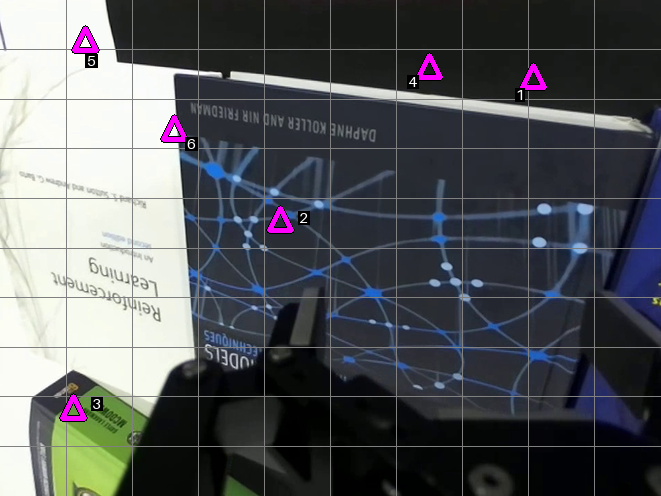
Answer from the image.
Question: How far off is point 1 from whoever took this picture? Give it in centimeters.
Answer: Approximately 21.2 cm

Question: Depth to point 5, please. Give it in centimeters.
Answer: Approximately 32.1 cm

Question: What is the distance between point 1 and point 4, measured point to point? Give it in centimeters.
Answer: Approximately 5.0 cm

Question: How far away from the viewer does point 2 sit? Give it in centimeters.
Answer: Approximately 24.5 cm

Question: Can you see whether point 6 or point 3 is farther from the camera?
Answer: Point 3

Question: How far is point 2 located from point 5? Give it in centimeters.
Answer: Approximately 19.8 cm

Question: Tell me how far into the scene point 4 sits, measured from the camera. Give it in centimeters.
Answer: Approximately 23.0 cm

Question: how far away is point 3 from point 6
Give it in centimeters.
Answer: Approximately 31.3 cm

